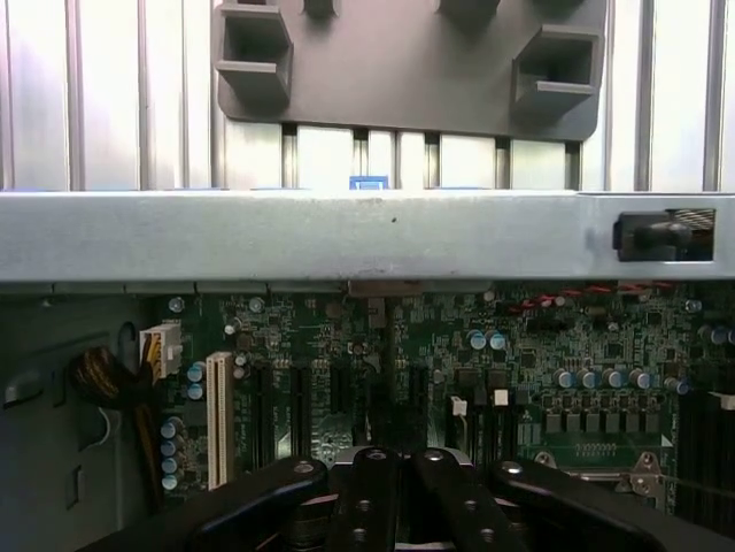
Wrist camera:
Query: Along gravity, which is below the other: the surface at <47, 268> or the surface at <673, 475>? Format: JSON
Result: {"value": "surface at <673, 475>"}
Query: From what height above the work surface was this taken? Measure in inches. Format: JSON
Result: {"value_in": 10.0}
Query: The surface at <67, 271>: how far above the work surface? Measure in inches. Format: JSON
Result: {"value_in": 6.7}
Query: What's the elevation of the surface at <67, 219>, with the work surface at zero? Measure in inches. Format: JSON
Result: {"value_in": 6.7}
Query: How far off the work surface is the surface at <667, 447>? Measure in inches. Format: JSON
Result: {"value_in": 0.9}
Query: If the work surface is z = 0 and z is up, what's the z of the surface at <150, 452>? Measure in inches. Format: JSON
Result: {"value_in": 1.3}
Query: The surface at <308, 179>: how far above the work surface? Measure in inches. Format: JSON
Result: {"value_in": 0.0}
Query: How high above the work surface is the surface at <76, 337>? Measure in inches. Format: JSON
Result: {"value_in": 3.0}
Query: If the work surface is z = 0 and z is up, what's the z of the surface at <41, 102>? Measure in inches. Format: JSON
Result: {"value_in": 0.0}
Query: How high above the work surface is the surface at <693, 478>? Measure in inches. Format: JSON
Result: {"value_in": 1.0}
